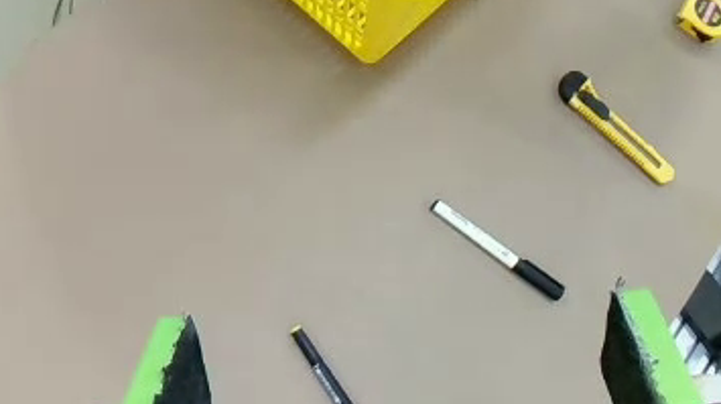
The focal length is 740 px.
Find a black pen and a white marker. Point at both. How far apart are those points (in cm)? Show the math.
Black pen: pixel (342, 402), depth ~ 53.7 cm
White marker: pixel (496, 248), depth ~ 61.0 cm
Gap across the image ~ 16.9 cm
Depth gap = 61.0 - 53.7 = 7.3 cm
Straight-line distance = sqrt(gap across the image**2 + depth gap**2) = sqrt(16.9**2 + 7.3**2) = 18.4 cm
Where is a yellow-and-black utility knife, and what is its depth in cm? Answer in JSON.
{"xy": [616, 128], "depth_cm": 67.8}
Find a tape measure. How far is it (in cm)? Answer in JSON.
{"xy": [699, 13], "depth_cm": 74.9}
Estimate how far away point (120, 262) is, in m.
0.564
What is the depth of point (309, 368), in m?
0.552
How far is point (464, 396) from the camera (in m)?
0.558
